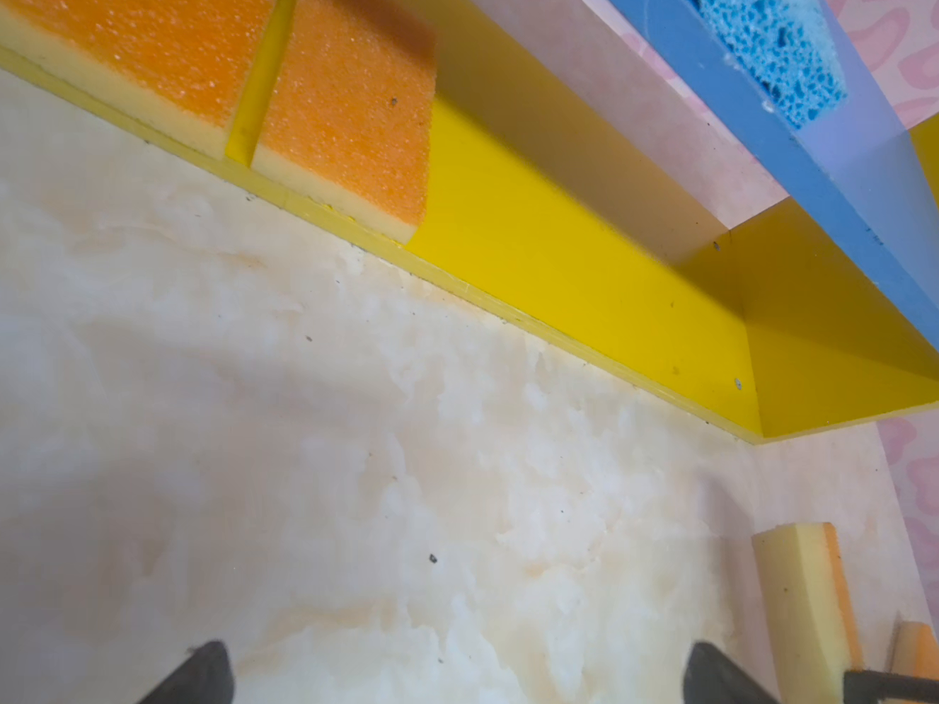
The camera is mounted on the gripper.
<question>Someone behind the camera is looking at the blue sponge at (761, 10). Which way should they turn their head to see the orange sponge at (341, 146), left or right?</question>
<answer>Left.</answer>
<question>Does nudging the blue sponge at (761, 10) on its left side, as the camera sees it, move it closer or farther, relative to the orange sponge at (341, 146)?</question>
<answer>Farther.</answer>
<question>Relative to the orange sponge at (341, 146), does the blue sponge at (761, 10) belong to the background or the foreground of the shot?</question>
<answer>The foreground.</answer>
